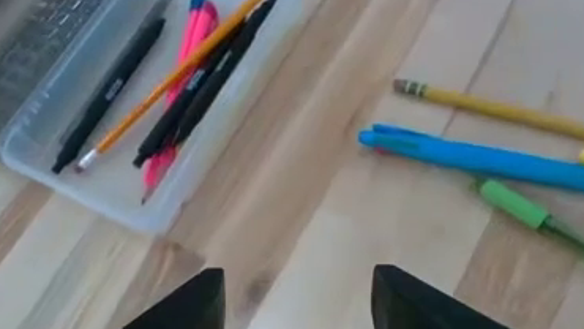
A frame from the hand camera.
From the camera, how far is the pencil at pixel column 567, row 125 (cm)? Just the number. 29.9
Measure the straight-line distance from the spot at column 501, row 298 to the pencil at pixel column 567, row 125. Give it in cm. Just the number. 10.8
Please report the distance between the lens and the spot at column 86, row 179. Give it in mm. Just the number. 344
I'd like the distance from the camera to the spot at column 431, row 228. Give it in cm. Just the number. 28.6
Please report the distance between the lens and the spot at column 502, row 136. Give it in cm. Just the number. 30.7
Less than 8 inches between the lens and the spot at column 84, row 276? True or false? False
